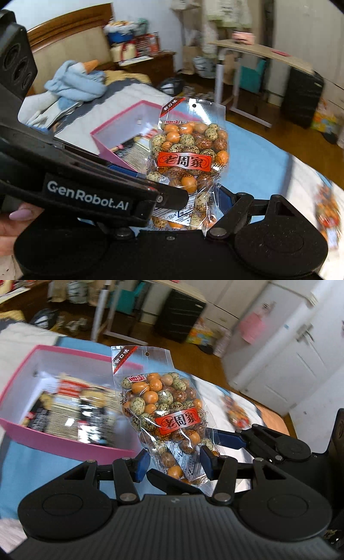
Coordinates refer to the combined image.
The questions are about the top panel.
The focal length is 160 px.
### Depth reading at the blue cloth located at [258, 155]?
About 16.8 inches

### From the camera, how far is point [159, 162]?
About 6.1 inches

### What's the camera's distance to point [258, 116]?
About 49.8 inches

### How far is point [143, 38] from where the picture was taken?
About 44.7 inches

